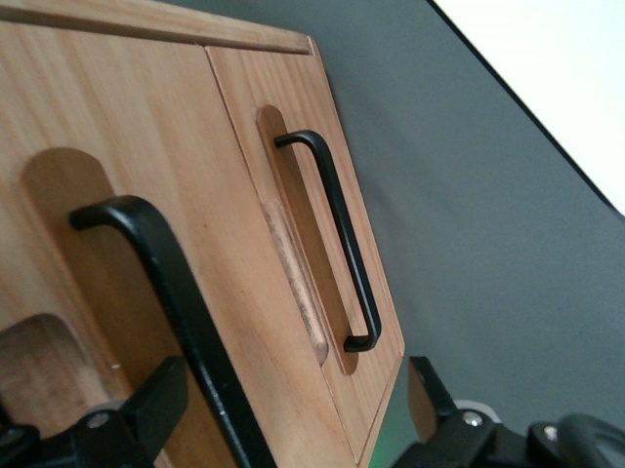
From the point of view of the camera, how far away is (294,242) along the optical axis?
25.5cm

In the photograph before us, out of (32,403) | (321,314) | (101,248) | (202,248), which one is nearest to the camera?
(32,403)

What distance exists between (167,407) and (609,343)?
38.2 centimetres

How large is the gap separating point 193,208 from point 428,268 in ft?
0.891

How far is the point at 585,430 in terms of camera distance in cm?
8.7

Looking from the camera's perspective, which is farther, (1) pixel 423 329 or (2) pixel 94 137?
(1) pixel 423 329

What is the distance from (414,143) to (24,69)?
289mm

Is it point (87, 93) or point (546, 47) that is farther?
point (546, 47)

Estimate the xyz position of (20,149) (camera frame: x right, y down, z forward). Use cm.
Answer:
(-9.3, -2.7, 11.8)

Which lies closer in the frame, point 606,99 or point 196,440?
point 196,440

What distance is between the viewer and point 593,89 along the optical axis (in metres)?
0.273

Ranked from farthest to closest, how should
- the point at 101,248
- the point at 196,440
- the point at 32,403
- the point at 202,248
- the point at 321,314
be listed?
the point at 321,314
the point at 202,248
the point at 196,440
the point at 101,248
the point at 32,403

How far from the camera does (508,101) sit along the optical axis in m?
0.301

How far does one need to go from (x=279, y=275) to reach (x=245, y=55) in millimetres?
142

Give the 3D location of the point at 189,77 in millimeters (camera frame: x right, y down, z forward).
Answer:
(-65, -80, 190)

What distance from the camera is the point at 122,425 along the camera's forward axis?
0.099 metres

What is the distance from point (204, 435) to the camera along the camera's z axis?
15.7 cm

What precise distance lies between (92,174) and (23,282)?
1.70 inches

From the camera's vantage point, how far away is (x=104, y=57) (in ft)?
0.492

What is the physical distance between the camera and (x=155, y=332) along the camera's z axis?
14.7 centimetres

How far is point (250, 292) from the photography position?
0.678 ft

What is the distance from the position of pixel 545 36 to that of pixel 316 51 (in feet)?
0.596

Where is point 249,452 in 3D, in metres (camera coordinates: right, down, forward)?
(-0.025, 0.081, 0.138)
